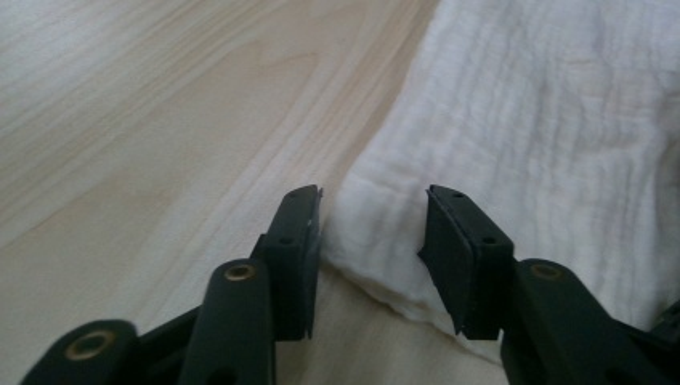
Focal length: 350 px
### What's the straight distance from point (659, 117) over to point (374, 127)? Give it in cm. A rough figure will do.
It's about 14 cm.

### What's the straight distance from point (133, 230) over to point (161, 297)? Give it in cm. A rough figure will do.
It's about 2 cm.

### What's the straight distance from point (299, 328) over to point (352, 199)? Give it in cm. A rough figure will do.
It's about 5 cm.

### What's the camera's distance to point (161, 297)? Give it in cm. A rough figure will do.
Its depth is about 10 cm.

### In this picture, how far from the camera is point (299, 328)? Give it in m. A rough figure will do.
Close to 0.07 m.

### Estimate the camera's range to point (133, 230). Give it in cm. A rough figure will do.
Looks like 10 cm.

